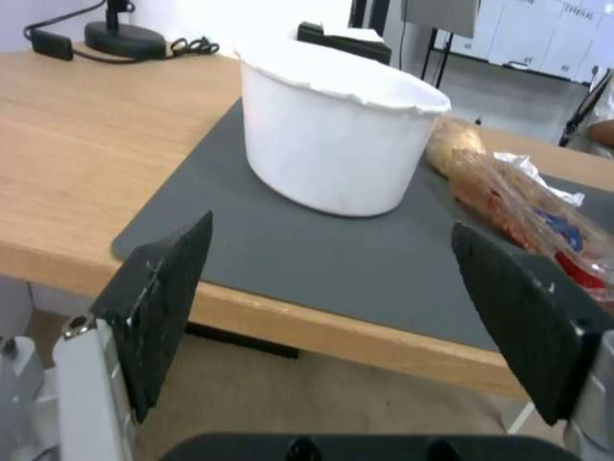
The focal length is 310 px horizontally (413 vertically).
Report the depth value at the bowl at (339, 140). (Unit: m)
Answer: Roughly 0.270 m from the viewpoint.
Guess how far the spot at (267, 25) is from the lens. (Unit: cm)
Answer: Looks like 77.3 cm.
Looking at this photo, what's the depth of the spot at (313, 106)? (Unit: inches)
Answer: Its depth is about 10.2 in.
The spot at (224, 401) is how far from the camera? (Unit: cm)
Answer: Approximately 103.5 cm.
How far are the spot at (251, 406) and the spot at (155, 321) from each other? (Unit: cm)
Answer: roughly 105.4 cm
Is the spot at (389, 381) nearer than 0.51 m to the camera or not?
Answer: No.
